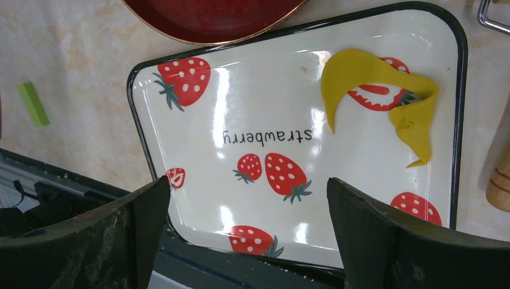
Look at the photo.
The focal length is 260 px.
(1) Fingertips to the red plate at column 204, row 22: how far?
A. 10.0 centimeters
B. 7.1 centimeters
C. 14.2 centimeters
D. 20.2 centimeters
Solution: D
